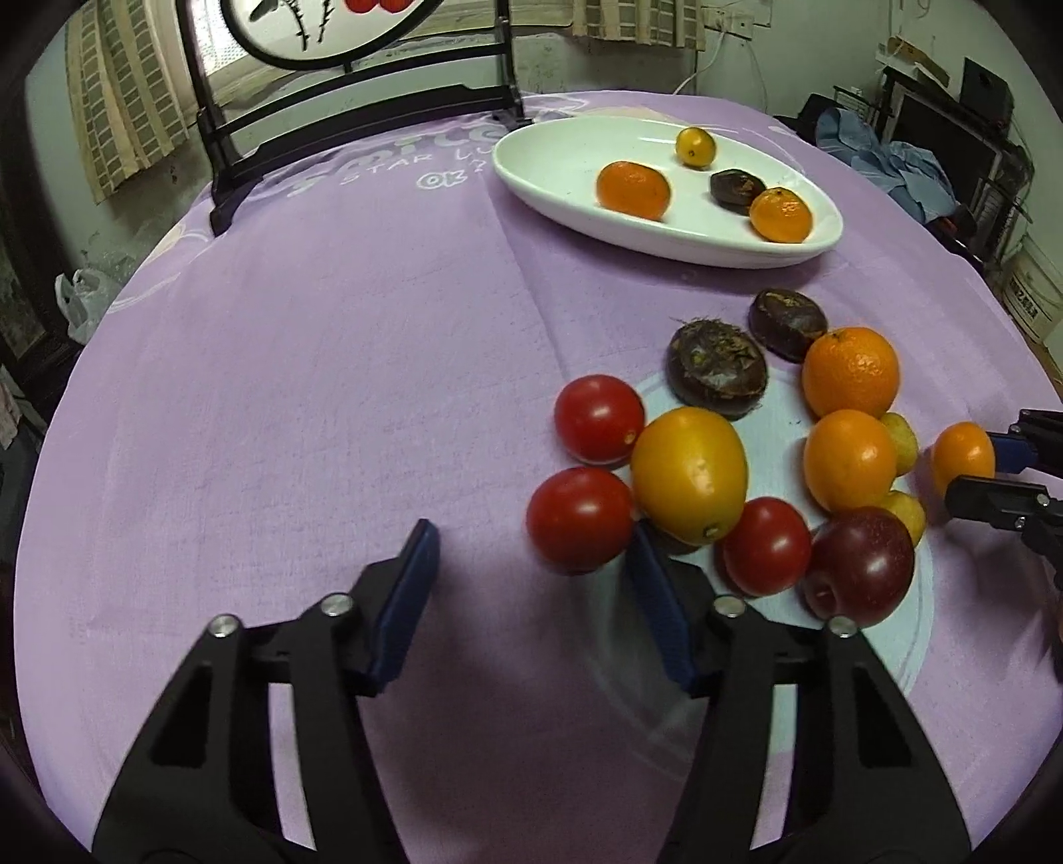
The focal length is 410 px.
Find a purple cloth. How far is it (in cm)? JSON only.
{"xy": [330, 373], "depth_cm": 16.4}
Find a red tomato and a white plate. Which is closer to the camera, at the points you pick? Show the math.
Red tomato: at (599, 418), depth ≈ 12.1 cm
White plate: at (551, 163), depth ≈ 27.0 cm
Comparison: 12.1 < 27.0
Closer: red tomato
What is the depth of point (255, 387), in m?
0.16
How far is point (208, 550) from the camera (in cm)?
11.7
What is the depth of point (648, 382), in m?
0.16
